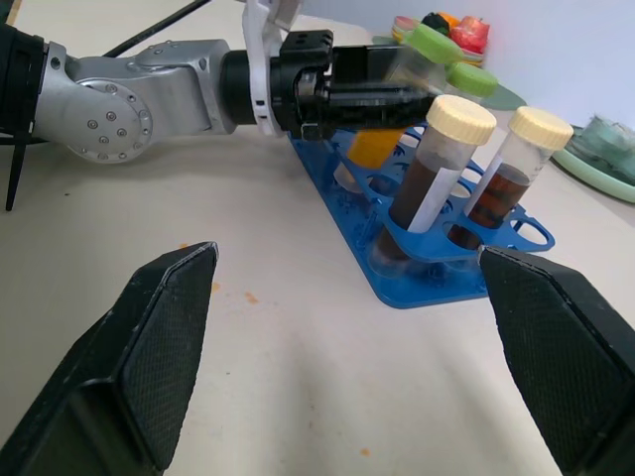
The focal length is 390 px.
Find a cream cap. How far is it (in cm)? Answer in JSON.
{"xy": [454, 116], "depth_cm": 19.4}
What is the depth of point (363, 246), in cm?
26.8
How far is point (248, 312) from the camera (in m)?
0.214
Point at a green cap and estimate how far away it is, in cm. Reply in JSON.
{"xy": [468, 78], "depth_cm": 26.4}
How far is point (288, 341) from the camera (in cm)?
20.6
